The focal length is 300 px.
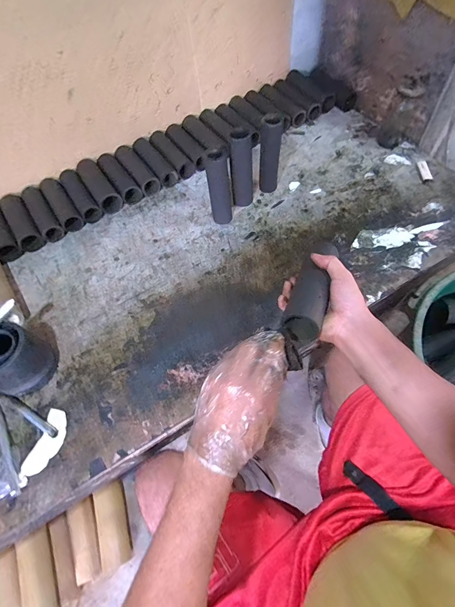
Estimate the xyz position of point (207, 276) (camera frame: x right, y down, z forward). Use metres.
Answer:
(-0.045, -0.059, 0.670)

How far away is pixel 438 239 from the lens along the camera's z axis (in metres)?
0.671

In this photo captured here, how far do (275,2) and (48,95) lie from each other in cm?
63.4

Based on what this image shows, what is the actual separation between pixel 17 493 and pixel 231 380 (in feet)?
1.383

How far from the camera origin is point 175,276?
0.677m

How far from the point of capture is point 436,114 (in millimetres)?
743

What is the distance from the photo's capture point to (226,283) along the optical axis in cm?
66.0

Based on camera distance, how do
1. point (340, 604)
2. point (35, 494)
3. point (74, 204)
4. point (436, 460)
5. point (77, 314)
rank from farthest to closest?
point (74, 204) > point (77, 314) > point (35, 494) > point (436, 460) > point (340, 604)

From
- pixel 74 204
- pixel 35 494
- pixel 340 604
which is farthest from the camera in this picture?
pixel 74 204

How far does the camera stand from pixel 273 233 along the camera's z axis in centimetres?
72.3

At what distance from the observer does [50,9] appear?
1.975ft

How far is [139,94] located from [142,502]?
921 mm

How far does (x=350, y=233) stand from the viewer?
2.292 ft

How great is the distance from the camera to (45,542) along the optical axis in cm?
80.3

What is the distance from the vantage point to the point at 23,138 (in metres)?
0.723

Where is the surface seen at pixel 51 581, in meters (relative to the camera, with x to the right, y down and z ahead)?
(-0.445, 0.701, 0.764)

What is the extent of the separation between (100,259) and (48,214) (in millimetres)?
191

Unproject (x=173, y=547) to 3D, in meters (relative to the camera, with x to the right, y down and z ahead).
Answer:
(-0.048, 0.217, 0.269)

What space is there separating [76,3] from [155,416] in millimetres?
827

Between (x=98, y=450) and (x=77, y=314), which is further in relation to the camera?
(x=77, y=314)

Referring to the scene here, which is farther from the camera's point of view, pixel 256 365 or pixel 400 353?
pixel 400 353

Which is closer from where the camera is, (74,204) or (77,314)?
(77,314)

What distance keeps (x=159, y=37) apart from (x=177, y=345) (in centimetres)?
72.3
